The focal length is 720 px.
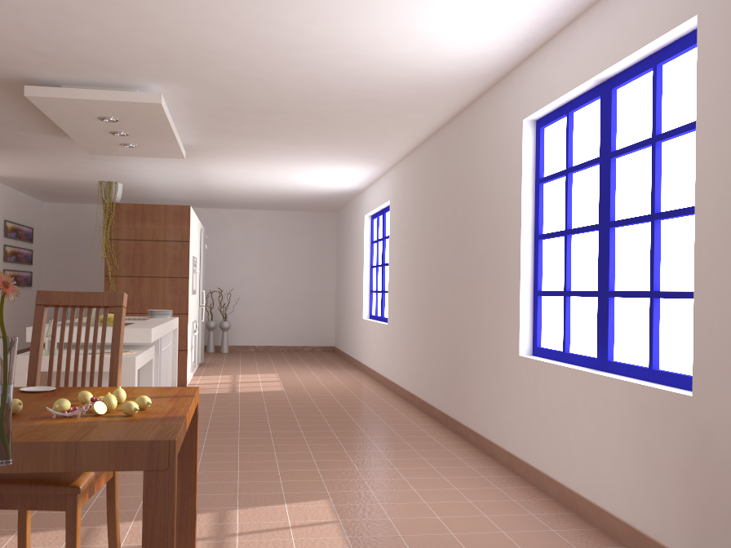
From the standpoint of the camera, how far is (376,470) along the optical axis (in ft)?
14.3

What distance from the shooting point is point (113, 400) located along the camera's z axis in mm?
1930

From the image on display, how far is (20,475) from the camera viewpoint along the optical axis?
7.14 feet

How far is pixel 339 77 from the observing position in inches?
189

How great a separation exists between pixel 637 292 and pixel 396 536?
1.53m

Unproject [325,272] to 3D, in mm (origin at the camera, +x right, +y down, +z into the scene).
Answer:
(-724, -21, 12949)

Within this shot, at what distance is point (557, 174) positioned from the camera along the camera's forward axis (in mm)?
4131

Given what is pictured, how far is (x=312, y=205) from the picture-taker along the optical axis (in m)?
11.9

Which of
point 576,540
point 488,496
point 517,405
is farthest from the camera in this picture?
point 517,405

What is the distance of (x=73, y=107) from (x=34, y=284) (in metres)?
7.45

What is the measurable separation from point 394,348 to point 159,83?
4012 mm

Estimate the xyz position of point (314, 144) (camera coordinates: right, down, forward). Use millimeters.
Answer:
(-494, -1252, 7020)

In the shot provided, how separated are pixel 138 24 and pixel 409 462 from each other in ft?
9.94

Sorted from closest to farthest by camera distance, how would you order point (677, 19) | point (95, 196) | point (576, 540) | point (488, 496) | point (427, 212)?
1. point (677, 19)
2. point (576, 540)
3. point (488, 496)
4. point (427, 212)
5. point (95, 196)

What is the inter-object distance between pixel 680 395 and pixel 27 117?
552cm

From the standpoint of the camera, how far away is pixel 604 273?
3571 mm

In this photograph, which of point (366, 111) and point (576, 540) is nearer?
point (576, 540)

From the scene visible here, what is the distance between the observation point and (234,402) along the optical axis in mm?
6874

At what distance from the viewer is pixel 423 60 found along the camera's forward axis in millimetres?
4448

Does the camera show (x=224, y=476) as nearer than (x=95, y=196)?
Yes

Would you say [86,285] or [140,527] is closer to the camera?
[140,527]

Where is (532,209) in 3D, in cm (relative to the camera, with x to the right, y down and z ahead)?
(101, -39, 443)

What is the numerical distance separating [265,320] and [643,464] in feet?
33.3
